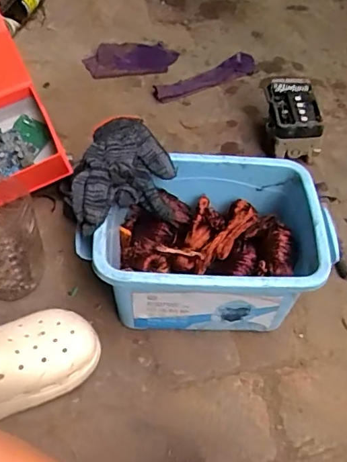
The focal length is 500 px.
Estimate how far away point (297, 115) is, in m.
0.824
